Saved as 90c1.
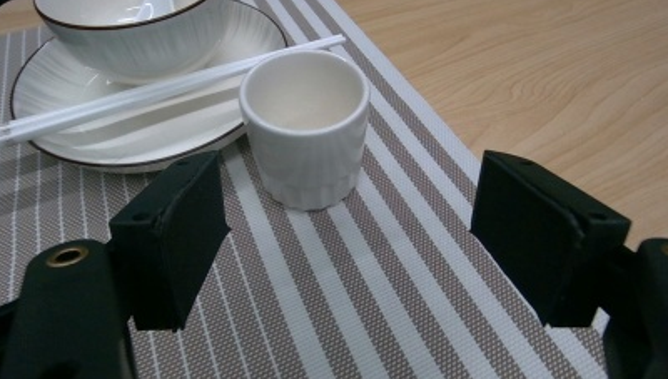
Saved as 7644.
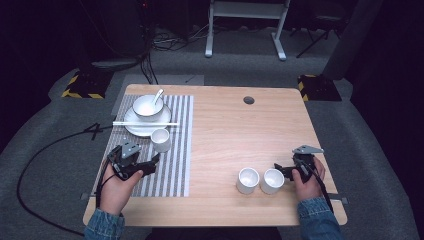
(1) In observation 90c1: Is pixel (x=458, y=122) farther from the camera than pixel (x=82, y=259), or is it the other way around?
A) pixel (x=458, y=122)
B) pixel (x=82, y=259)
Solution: A)
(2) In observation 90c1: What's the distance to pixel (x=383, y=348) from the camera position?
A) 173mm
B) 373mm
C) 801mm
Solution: A)
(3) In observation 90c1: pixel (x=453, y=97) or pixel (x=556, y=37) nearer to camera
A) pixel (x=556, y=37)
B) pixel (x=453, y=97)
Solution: B)
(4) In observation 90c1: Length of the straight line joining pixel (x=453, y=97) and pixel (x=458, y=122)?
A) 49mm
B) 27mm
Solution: B)
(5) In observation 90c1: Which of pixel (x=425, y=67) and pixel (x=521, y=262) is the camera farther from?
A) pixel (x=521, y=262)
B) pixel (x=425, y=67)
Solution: B)
